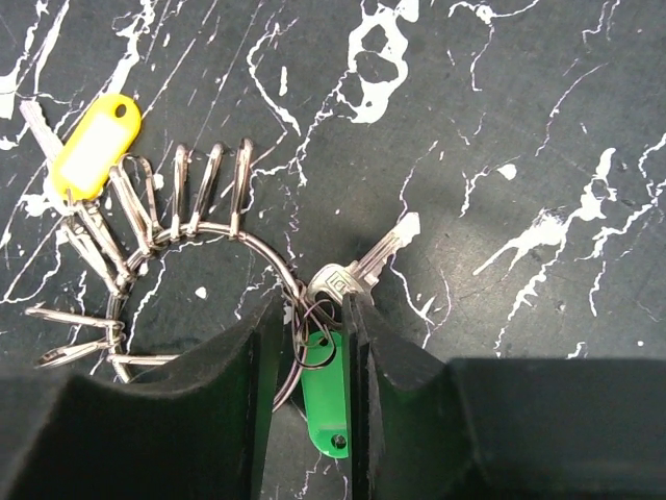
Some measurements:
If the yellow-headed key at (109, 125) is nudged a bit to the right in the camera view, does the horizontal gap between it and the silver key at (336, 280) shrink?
yes
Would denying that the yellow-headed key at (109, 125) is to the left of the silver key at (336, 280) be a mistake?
yes
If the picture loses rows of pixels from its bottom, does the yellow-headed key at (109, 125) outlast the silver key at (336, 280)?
yes
